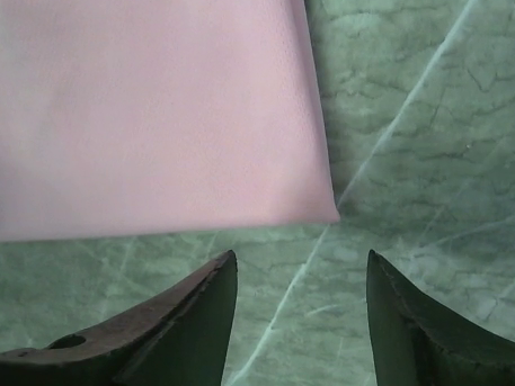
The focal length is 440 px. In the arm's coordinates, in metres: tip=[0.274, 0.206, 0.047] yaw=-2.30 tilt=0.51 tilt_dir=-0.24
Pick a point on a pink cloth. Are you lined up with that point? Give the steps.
Pink cloth: pixel (132, 93)
Spot straight below the gripper: (324, 222)
Gap right in the picture: about -0.077 m
Gap up in the picture: about 0.049 m
Picture right, in the arm's axes = (cos(yaw), sin(yaw)) = (cos(-2.30), sin(-2.30)) = (-0.666, -0.746)
Picture up, in the arm's axes = (-sin(yaw), cos(yaw)) = (0.746, -0.666)
Move = gap right * picture right + gap up * picture up = -0.077 * (-0.666, -0.746) + 0.049 * (0.746, -0.666) = (0.088, 0.025) m
New position = tip + move = (0.274, 0.206) + (0.088, 0.025) = (0.362, 0.231) m
Length of the move = sqrt(0.088^2 + 0.025^2) = 0.091 m
Lined up (within 0.02 m)? 0.091 >= 0.02, so no
